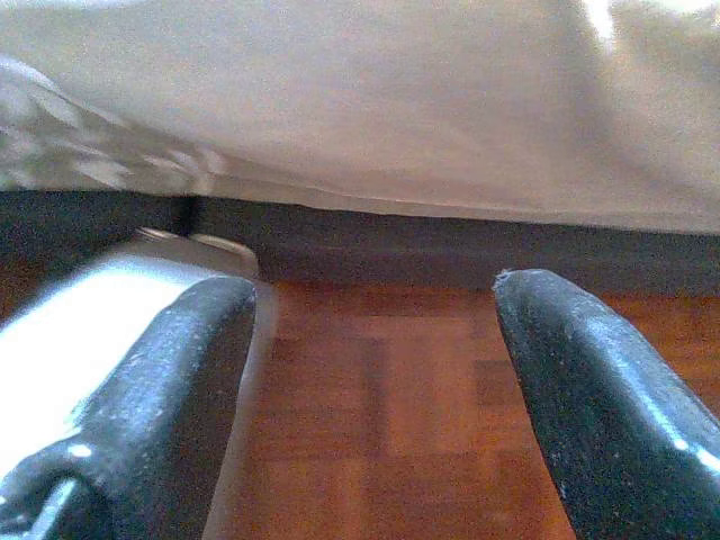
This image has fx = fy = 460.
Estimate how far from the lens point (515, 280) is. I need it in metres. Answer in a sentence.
The camera is 0.092 meters from point (515, 280).
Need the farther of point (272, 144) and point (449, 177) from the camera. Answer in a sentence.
That's point (449, 177).
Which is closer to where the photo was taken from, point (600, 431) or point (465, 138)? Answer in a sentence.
Point (600, 431) sits closer.
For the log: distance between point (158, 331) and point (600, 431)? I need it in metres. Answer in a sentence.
That's roughly 0.065 meters.
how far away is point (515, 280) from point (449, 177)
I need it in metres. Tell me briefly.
0.171 meters or so.
